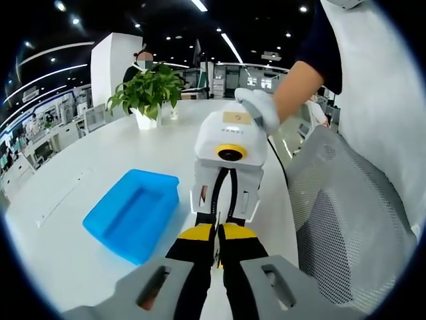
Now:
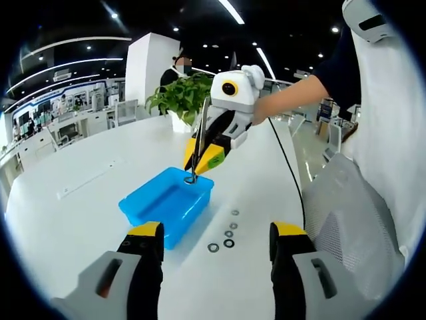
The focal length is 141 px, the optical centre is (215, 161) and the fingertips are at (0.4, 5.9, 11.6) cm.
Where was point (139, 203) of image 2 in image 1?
[105, 217]
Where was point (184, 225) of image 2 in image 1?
[156, 230]
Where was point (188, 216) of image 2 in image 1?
[158, 220]
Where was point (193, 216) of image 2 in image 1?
[164, 218]
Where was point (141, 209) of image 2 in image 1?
[108, 222]
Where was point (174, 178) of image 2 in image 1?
[137, 181]
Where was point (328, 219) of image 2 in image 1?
[319, 197]
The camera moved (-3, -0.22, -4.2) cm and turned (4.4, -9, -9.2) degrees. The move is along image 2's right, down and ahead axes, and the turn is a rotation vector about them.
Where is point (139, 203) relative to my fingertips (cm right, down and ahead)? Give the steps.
Same point in image 1: (105, 217)
Lens distortion: too large to triangulate
Estimated depth ≈ 24.8 cm
Right of the camera ≈ -15.5 cm
Down from the camera ≈ 8.6 cm
Offset = (right, down, depth) - fingertips = (-15.5, 8.6, 24.8) - (0.4, 5.9, 11.6) = (-15.9, 2.7, 13.2) cm
Would the fingertips close on that exact spot? no
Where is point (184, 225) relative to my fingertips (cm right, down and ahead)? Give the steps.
Same point in image 1: (156, 230)
Lens distortion: too large to triangulate
Estimated depth ≈ 21.9 cm
Right of the camera ≈ -5.3 cm
Down from the camera ≈ 10.9 cm
Offset = (right, down, depth) - fingertips = (-5.3, 10.9, 21.9) - (0.4, 5.9, 11.6) = (-5.7, 5.0, 10.3) cm
Would the fingertips close on that exact spot? no
